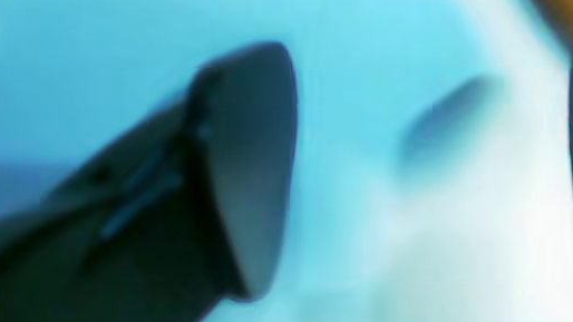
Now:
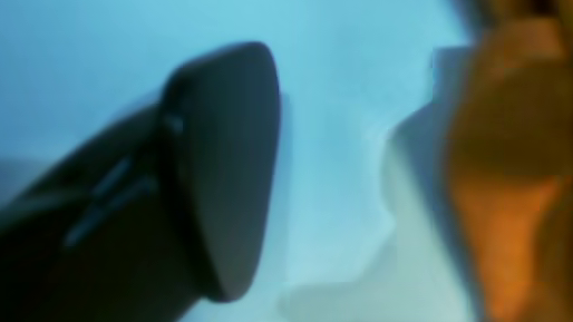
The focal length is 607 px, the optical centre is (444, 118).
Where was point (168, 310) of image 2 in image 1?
on the gripper
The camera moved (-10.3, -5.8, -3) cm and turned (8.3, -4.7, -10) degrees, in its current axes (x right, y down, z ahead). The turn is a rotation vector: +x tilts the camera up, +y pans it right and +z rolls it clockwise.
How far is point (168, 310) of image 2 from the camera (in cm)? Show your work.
Match in image 1: it moves with the camera, so can't triangulate
Depth ≈ 8.4 cm
